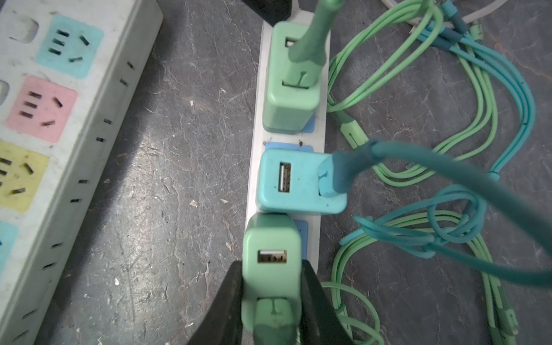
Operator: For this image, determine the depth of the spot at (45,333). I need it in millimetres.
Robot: 138
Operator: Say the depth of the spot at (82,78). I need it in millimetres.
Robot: 126
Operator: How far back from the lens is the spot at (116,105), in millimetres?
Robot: 140
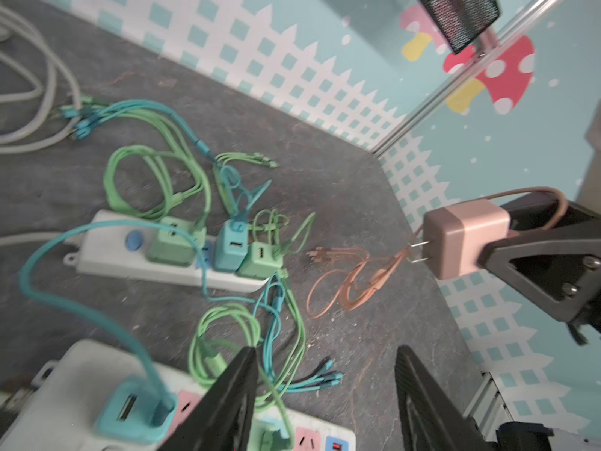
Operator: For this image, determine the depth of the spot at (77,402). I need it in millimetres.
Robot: 197
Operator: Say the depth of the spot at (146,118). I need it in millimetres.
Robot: 374
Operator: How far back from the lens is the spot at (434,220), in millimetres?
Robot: 153
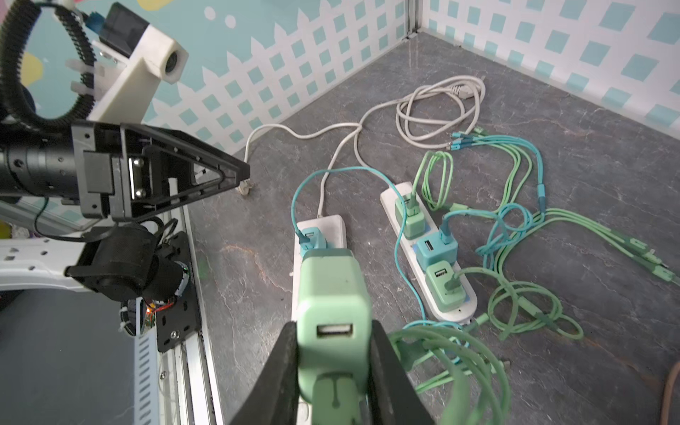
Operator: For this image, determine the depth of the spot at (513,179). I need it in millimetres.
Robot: 360
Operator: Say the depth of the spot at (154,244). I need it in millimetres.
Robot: 348
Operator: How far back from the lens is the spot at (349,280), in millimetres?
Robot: 89
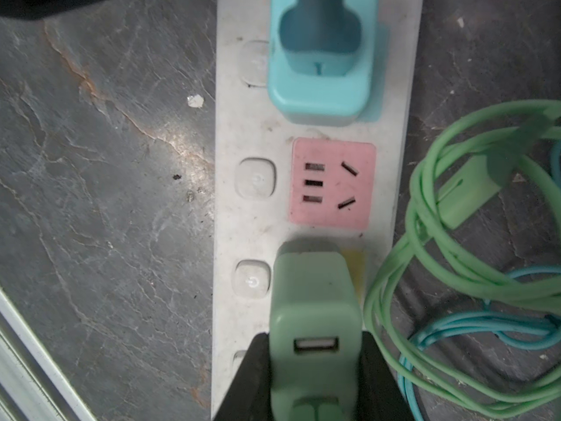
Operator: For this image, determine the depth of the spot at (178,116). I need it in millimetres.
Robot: 152
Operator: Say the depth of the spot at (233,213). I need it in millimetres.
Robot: 128
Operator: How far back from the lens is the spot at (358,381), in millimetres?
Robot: 85
